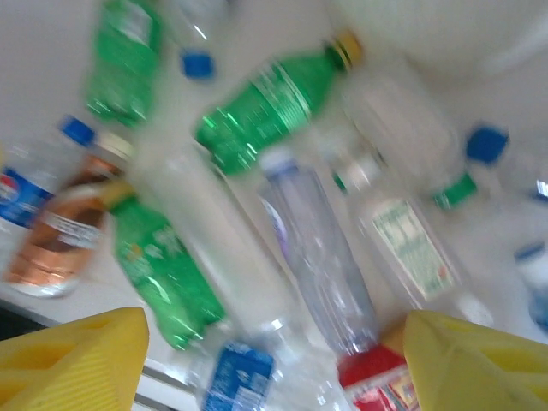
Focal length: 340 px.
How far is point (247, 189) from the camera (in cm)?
33.5
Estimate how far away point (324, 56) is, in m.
0.29
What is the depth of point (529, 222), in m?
0.30
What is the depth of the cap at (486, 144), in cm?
27.2
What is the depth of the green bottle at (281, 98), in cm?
29.6
